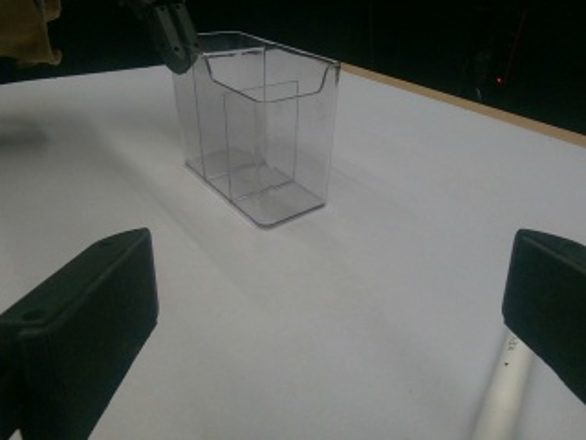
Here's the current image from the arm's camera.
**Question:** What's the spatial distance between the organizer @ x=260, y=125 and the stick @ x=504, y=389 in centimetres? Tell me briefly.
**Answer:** Best guess: 17.5 centimeters.

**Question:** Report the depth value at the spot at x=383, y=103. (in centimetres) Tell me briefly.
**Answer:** About 49.8 centimeters from the camera.

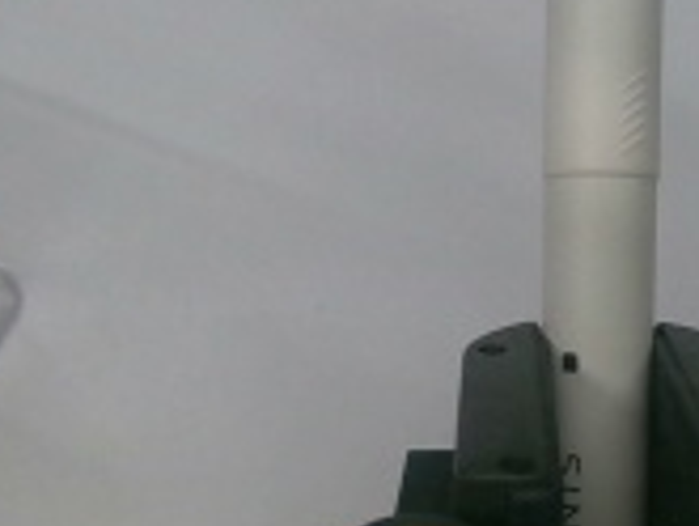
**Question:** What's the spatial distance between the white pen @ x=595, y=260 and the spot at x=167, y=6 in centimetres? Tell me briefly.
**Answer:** Best guess: 16.8 centimeters.

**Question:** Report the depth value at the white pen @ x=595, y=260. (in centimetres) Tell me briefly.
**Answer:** About 8.5 centimeters from the camera.

